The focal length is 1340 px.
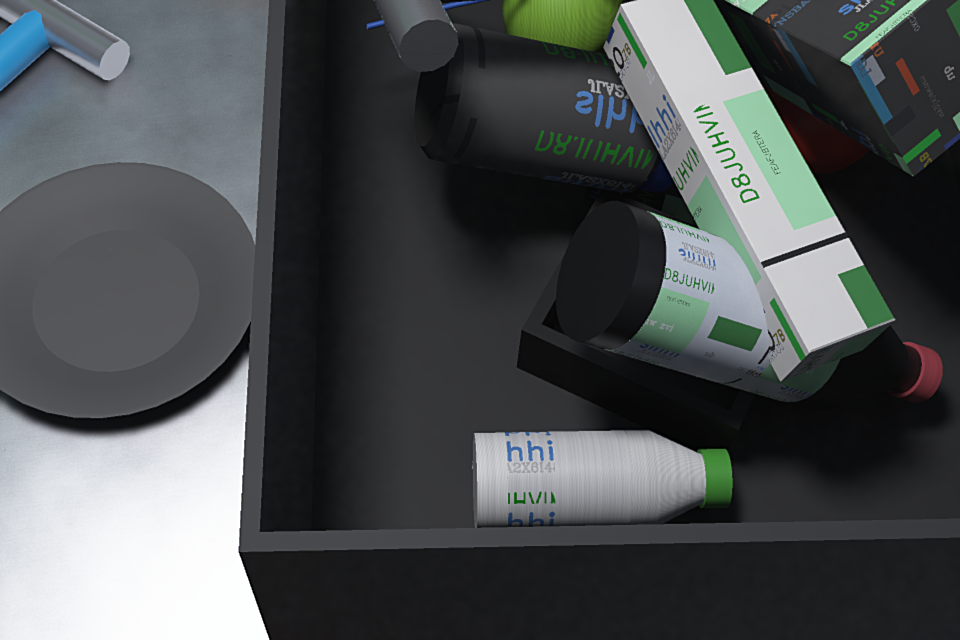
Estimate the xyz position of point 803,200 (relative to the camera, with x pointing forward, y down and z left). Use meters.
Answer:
(0.627, -0.056, -0.151)

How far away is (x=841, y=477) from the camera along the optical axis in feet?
2.354

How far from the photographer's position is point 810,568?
19.50 inches

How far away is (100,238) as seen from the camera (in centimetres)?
77.3

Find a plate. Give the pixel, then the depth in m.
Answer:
(119, 289), 0.756 m

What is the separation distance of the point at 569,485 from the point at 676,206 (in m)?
0.202

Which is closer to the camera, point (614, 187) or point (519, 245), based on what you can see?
point (614, 187)

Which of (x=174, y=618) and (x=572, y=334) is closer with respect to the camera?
(x=572, y=334)

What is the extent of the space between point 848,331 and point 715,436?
11.9 centimetres

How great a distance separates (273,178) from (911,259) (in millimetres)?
421

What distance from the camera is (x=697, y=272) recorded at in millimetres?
606

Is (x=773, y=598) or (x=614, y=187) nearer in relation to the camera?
(x=773, y=598)

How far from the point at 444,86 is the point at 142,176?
0.205 meters

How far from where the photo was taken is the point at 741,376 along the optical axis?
63.9cm

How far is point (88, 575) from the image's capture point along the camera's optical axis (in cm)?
67.9

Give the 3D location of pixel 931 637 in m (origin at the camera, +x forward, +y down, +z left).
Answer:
(0.583, 0.138, -0.196)

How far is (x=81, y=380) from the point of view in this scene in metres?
0.723

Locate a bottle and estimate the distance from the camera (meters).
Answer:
[592,478], 0.659 meters

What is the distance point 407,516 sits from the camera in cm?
69.7
